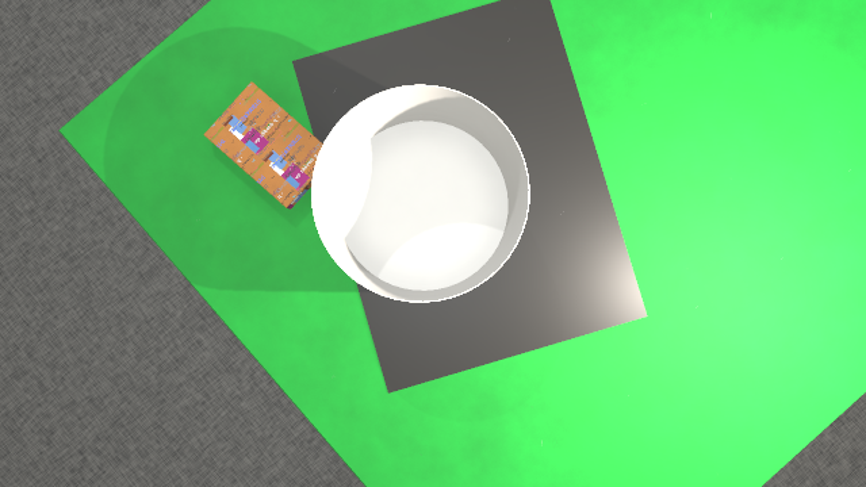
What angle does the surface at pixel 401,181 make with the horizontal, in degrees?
0°
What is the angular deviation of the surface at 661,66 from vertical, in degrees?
90°
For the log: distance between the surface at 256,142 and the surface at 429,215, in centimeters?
23 centimetres
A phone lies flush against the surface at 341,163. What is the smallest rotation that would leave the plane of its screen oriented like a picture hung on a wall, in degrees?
4°
